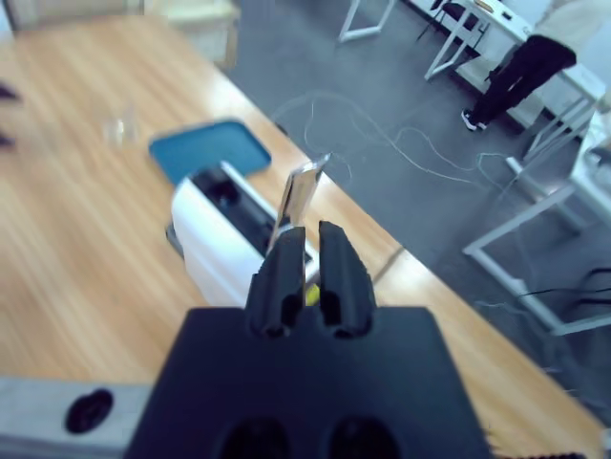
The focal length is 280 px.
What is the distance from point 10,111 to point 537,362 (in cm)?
233.1

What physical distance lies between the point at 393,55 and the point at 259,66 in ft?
5.341

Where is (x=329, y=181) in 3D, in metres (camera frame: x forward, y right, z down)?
(0.724, 0.043, -0.157)

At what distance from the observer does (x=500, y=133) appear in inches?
113.07

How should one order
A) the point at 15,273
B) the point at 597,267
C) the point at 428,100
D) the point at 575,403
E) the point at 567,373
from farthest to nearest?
1. the point at 428,100
2. the point at 597,267
3. the point at 567,373
4. the point at 575,403
5. the point at 15,273

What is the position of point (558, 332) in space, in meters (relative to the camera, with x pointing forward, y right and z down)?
(1.670, 1.472, 0.536)

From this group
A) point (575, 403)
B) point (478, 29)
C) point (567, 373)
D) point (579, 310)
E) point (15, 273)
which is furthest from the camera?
point (478, 29)

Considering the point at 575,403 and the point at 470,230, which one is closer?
the point at 575,403

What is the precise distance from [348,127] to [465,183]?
1.018 m

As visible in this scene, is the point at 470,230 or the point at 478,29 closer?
the point at 470,230

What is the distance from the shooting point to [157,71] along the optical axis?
72.3 centimetres

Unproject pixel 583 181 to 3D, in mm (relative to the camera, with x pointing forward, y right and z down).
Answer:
(1203, 1175, -267)

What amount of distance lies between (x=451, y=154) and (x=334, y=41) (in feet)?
5.099

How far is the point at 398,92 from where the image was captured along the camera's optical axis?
2.614 meters

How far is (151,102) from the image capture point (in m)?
0.668

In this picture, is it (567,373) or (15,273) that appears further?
(567,373)

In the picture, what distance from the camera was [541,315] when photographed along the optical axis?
1.708m

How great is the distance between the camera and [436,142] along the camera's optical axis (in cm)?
239.0

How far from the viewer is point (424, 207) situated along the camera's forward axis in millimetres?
1936

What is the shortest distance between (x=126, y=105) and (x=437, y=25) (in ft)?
14.435

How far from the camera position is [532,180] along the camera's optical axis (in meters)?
2.503

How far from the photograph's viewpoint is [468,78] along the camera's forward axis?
305.4cm

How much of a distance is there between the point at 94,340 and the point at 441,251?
5.808 ft
